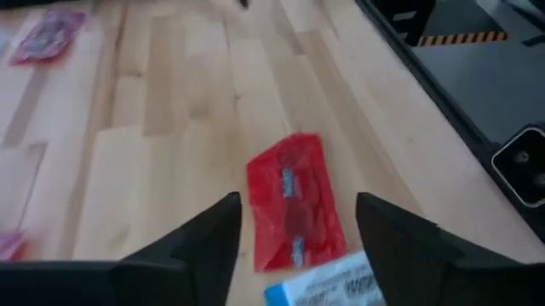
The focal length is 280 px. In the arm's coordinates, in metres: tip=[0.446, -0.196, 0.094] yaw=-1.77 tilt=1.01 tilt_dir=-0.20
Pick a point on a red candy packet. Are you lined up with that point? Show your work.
Red candy packet: at (300, 237)
Where the gripper would land, going straight down: (293, 267)
Gap right in the image ≈ 0.005 m
Gap up in the image ≈ 0.018 m
Image right, in the arm's axes = (cos(yaw), sin(yaw)) = (cos(-1.77), sin(-1.77)) = (-0.198, -0.980)
Image up, in the arm's axes = (-sin(yaw), cos(yaw)) = (0.980, -0.198)
Move = gap right × image right + gap up × image up = 0.005 × (-0.198, -0.980) + 0.018 × (0.980, -0.198) = (0.017, -0.008) m
New position = tip + move = (0.446, -0.196) + (0.017, -0.008) = (0.463, -0.204) m
Distance to move = √(0.017² + (-0.008)²) = 0.019 m
Lined up (within 0.02 m)? 0.019 < 0.02, so yes
